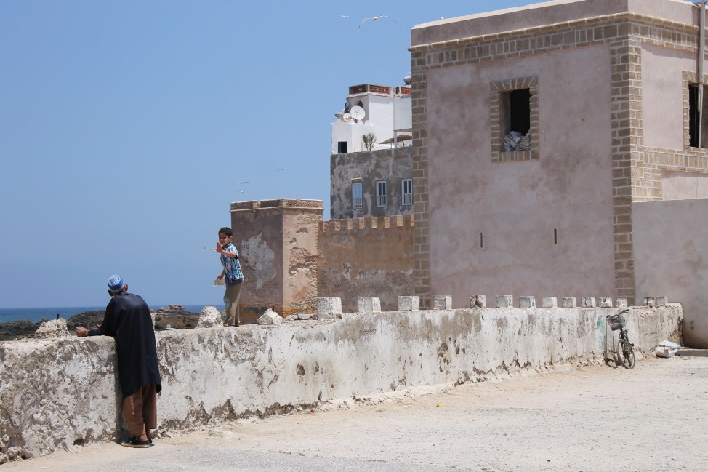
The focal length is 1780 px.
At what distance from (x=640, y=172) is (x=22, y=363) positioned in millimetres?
22106

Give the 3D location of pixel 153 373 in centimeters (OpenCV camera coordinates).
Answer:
(-134, 92, 1191)

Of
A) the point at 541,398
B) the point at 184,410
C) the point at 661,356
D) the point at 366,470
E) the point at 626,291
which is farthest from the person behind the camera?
the point at 626,291

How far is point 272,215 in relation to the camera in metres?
57.6

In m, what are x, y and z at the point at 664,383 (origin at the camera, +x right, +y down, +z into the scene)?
(3.46, 1.64, 19.85)

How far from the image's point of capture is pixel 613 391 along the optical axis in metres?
18.5

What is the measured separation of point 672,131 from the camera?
108 ft

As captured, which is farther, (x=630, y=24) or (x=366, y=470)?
(x=630, y=24)

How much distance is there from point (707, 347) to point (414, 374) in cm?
1217

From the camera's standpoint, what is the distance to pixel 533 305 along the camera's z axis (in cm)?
2228

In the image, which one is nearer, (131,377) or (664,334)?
(131,377)

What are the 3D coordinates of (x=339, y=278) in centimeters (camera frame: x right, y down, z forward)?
(-45, 135, 5720)

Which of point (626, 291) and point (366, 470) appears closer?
point (366, 470)

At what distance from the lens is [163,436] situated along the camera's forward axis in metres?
12.5

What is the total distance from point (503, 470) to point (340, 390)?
4.77m

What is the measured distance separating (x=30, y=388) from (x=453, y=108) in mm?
24756

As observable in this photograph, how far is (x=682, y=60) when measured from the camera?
3330 centimetres

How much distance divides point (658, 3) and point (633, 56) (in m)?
1.56

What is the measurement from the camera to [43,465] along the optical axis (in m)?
10.7

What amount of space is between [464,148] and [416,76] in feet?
7.63

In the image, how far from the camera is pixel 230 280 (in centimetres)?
1839

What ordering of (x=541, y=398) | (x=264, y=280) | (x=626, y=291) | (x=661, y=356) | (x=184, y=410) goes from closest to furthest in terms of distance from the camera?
1. (x=184, y=410)
2. (x=541, y=398)
3. (x=661, y=356)
4. (x=626, y=291)
5. (x=264, y=280)

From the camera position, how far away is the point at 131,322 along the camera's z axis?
1186 centimetres
